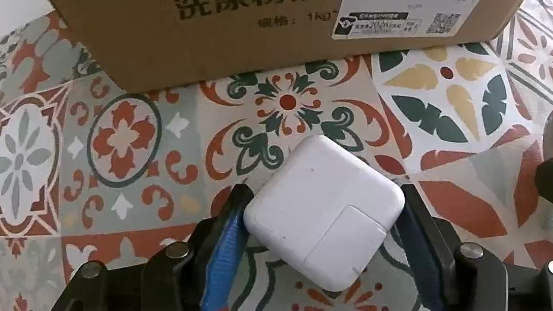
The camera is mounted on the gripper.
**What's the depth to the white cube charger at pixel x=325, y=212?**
9.7 cm

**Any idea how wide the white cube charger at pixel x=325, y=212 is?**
4.2 cm

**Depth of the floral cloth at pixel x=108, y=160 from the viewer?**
13.4 cm

